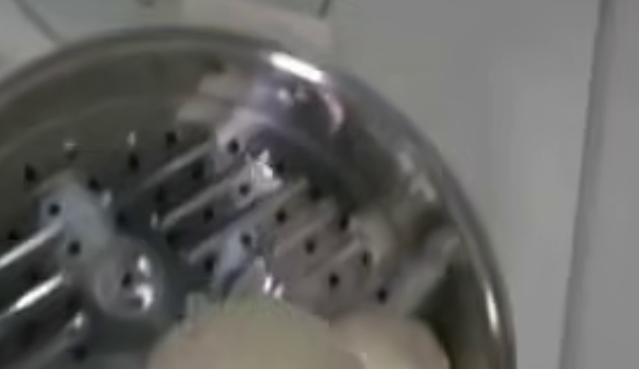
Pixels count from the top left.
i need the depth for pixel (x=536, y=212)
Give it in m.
0.671m
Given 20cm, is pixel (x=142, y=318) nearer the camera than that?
no
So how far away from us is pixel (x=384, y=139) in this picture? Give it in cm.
39.4cm
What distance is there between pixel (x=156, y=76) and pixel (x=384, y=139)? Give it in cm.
11.9cm
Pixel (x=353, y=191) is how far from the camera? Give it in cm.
44.2cm
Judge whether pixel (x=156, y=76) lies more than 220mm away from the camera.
yes
